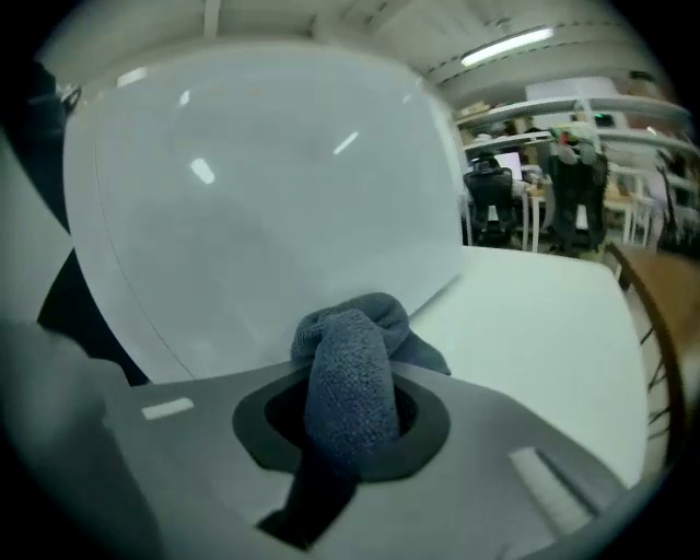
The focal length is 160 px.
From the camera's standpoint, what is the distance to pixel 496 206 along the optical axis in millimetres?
1169

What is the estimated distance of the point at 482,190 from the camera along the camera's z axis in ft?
3.804

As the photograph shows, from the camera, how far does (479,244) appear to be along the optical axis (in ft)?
5.523

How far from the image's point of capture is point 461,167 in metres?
1.585

